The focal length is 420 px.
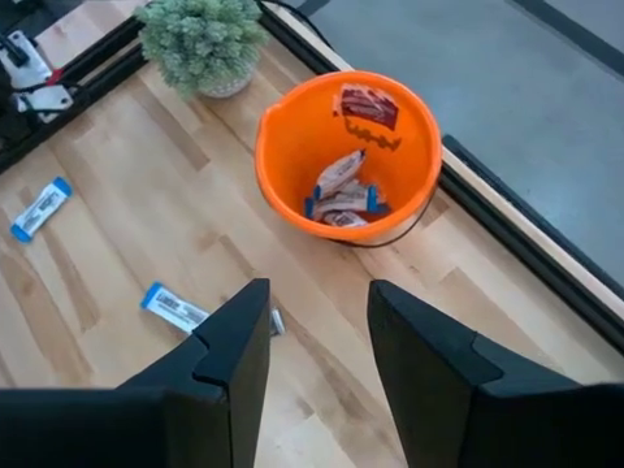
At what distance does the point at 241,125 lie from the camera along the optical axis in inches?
22.36

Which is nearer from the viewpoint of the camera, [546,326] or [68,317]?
[546,326]

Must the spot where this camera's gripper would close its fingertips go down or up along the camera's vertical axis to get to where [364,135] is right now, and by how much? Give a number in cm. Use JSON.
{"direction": "up", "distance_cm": 12.9}

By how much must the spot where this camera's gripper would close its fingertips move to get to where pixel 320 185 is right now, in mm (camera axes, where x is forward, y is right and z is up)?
(363, 4, 72)

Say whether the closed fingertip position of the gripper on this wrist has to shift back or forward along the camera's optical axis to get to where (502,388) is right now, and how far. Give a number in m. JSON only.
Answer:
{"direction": "back", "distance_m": 0.052}

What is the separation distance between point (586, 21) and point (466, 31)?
1.364 ft

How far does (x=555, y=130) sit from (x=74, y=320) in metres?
1.503

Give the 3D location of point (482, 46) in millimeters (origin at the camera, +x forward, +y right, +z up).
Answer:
(1566, 623, 687)

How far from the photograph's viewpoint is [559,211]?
134.3 cm

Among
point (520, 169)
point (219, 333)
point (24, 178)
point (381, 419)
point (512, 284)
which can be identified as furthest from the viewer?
point (520, 169)

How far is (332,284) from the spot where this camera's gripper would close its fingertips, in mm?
381

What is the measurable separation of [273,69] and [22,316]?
465mm

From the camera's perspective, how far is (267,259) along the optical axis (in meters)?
0.506

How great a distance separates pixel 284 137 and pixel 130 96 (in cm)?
31.1

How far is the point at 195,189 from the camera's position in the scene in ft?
1.788

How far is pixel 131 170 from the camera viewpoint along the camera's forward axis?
564mm

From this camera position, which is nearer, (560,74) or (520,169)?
(520,169)

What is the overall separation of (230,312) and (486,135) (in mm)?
1531

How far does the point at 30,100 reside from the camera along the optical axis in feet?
1.908

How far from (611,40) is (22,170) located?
183.0 cm

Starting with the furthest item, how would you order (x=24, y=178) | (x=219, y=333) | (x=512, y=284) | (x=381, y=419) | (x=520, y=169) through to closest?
(x=520, y=169) → (x=24, y=178) → (x=512, y=284) → (x=381, y=419) → (x=219, y=333)

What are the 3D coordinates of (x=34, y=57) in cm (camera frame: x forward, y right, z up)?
(62.1, -42.7, 27.1)

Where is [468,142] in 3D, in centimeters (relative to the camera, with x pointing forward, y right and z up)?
(144.6, 52.4, 30.9)

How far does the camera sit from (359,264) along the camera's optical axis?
492mm

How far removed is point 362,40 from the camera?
1.631 meters

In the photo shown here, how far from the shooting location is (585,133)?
4.651 ft

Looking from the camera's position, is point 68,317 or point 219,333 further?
point 68,317
